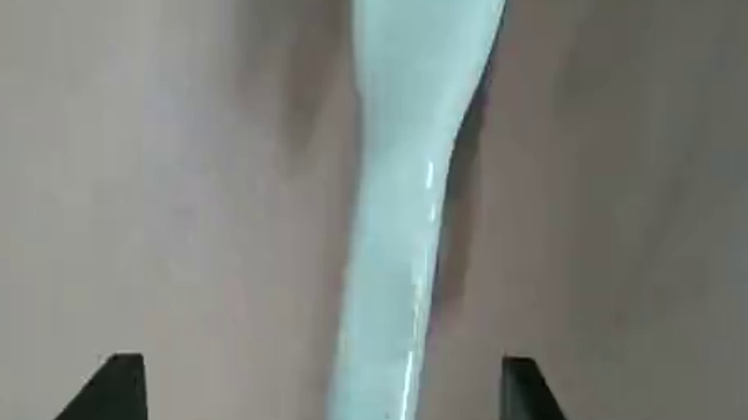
### Left or right of the gripper: the cream handle @ 400,183? Tell me briefly.
Hmm, right.

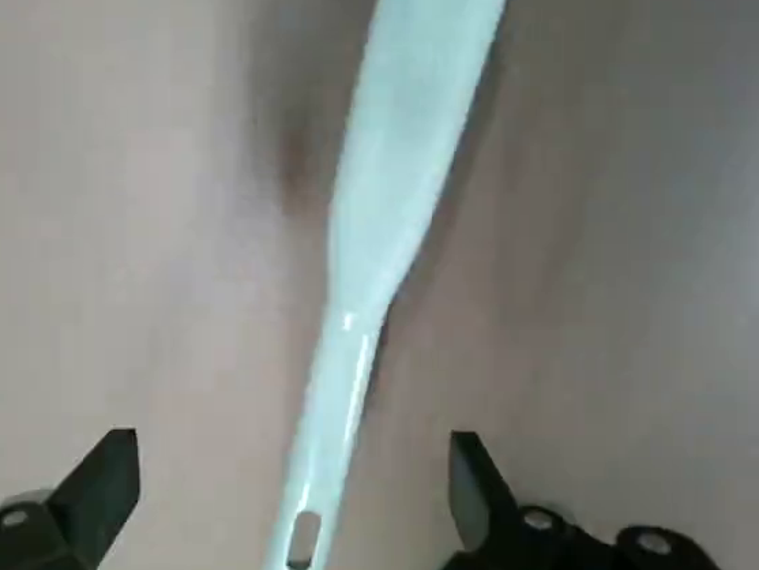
### Left or right of the gripper: the handle @ 352,342? Tell me briefly.
Hmm, right.

